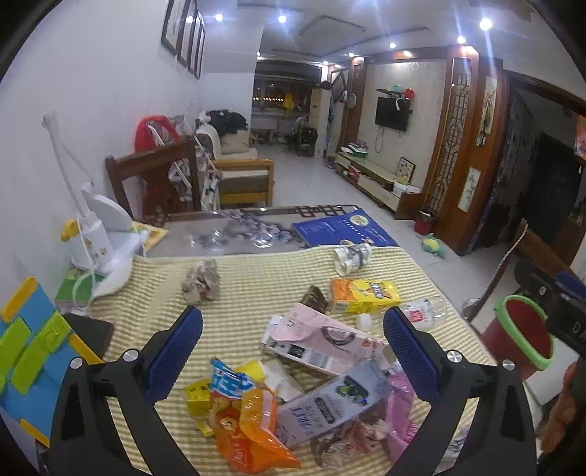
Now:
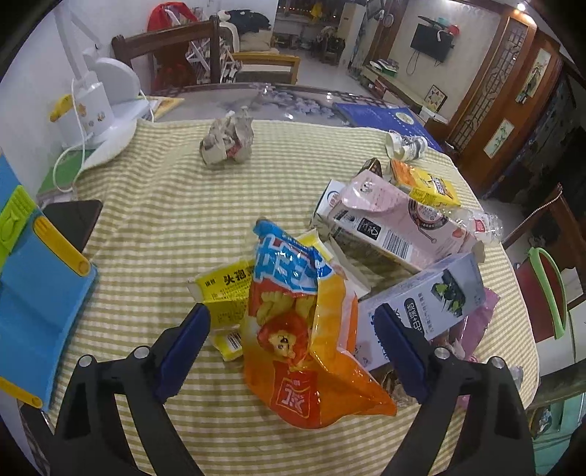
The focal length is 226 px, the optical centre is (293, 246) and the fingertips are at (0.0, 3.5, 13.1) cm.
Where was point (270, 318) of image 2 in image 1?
[219, 410]
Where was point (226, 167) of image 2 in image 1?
[202, 304]
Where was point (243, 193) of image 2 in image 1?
[215, 326]
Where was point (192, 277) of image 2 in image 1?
[181, 385]
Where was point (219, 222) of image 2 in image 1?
[198, 348]
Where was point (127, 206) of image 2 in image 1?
[133, 331]
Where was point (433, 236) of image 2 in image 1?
[346, 349]
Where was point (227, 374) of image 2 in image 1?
[208, 445]
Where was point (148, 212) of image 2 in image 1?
[149, 338]
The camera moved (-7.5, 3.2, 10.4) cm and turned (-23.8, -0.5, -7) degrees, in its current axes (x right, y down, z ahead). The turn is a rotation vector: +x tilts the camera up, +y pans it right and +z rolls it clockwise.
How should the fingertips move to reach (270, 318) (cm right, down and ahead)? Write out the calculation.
In image 1: (219, 410)
Lens distortion: too large to triangulate
Depth ≈ 11.5 cm
Right of the camera = (x - centre x) · depth / focal length = (270 - 293) · 11.5 / 226 = -1.2 cm
Down from the camera = (y - centre y) · depth / focal length = (318 - 246) · 11.5 / 226 = 3.7 cm
From the fingertips = (right, down, depth) - fingertips = (-1.2, 3.7, 11.5) - (0.0, 3.5, 13.1) = (-1.2, 0.2, -1.6) cm
Between the fingers? yes
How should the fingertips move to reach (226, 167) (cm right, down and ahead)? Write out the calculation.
In image 1: (202, 304)
Lens distortion: too large to triangulate
Depth ≈ 29.4 cm
Right of the camera ≈ -9.4 cm
Down from the camera ≈ -11.2 cm
From the fingertips = (right, down, depth) - fingertips = (-9.4, -11.2, 29.4) - (0.0, 3.5, 13.1) = (-9.4, -14.7, 16.3) cm
Between the fingers? no
